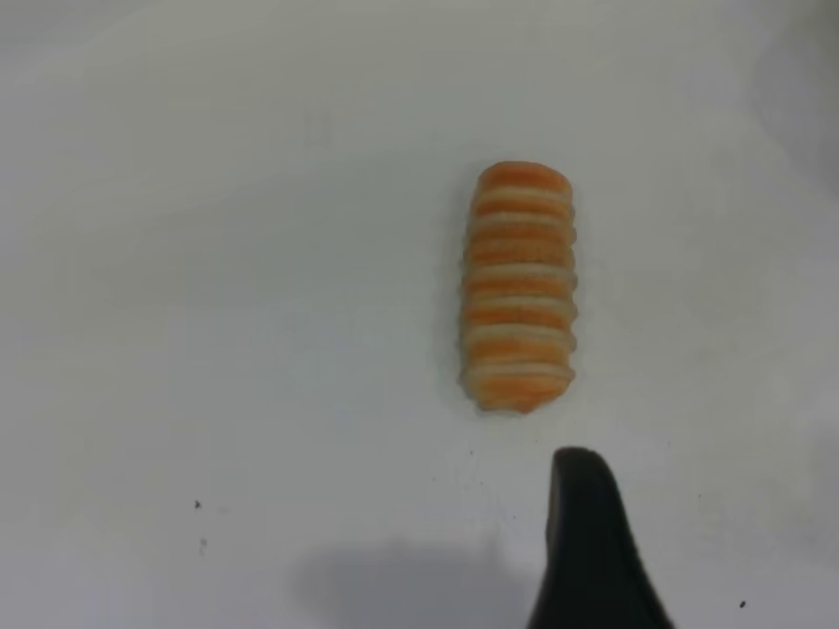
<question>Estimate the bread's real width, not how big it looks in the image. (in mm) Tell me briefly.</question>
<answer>Side to side, the width of the bread is about 64 mm.</answer>
